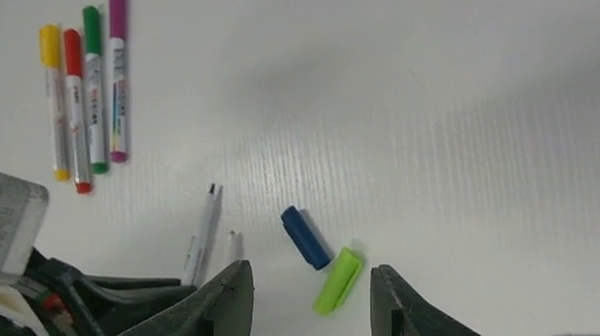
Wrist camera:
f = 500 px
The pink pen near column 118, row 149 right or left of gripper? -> left
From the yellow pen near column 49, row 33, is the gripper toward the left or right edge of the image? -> right
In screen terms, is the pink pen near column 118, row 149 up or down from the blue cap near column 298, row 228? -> up
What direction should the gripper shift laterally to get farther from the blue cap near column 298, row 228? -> right
